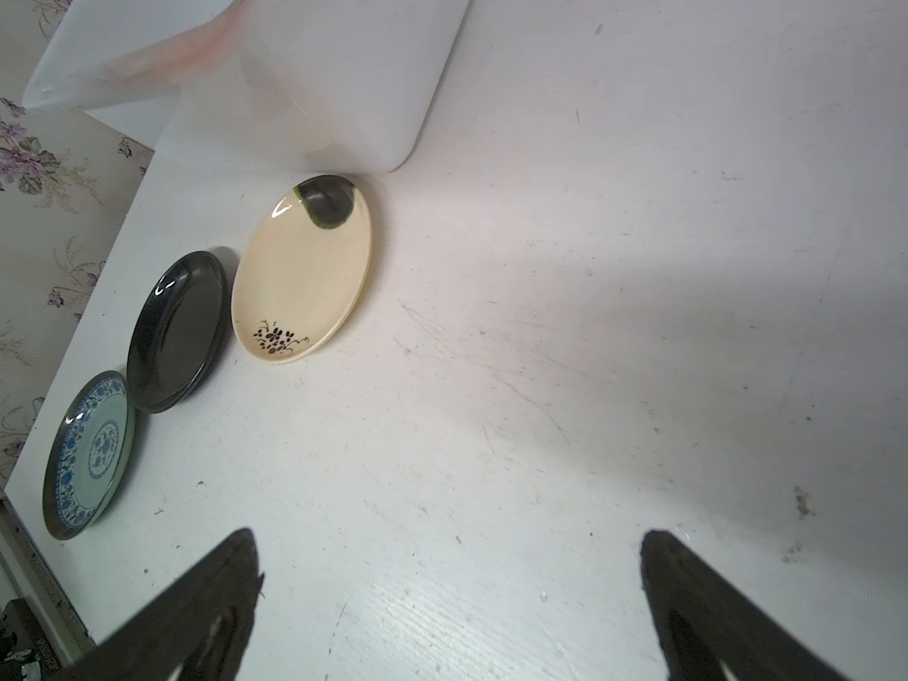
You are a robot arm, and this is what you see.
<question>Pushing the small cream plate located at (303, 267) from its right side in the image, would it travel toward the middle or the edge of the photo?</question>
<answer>the edge</answer>
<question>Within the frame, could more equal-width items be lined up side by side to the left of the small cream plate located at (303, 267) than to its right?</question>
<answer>no</answer>
